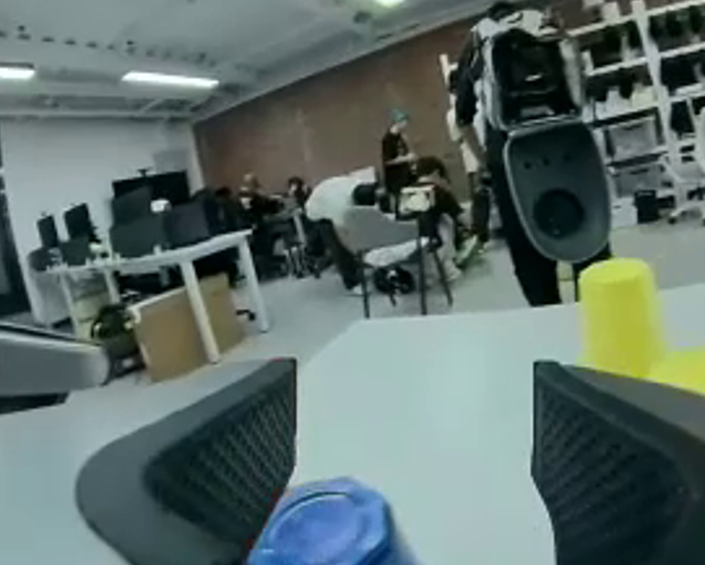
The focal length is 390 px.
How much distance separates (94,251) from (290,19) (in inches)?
121.22

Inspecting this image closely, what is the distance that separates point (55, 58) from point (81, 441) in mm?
3459

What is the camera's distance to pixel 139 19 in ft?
9.836

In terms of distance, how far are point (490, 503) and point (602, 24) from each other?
4.023 m

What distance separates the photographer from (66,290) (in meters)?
3.842

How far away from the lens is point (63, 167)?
462.1 centimetres

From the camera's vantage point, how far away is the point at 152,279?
3760mm

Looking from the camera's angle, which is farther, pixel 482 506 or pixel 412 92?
pixel 412 92

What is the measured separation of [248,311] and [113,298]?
1142 mm

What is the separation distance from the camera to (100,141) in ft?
16.136

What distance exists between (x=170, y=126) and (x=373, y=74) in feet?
11.064

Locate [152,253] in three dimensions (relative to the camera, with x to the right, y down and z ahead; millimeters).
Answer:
(-1384, -150, 2658)

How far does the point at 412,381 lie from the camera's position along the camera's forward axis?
14.02 inches

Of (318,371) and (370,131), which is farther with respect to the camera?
(370,131)

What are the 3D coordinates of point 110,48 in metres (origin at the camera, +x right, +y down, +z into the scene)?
(-2.672, -2.290, 3.426)

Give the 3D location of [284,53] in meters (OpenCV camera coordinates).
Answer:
(-0.978, -2.947, 4.612)

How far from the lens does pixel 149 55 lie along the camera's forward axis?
3870 millimetres

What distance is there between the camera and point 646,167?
2.899 m

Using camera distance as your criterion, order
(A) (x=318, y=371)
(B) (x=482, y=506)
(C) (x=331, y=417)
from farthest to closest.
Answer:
(A) (x=318, y=371)
(C) (x=331, y=417)
(B) (x=482, y=506)

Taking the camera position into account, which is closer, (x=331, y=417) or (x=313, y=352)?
(x=331, y=417)

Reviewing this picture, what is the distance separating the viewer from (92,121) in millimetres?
4804

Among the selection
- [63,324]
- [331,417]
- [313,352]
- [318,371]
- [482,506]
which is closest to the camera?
[482,506]

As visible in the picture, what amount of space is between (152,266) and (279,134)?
124.96 inches
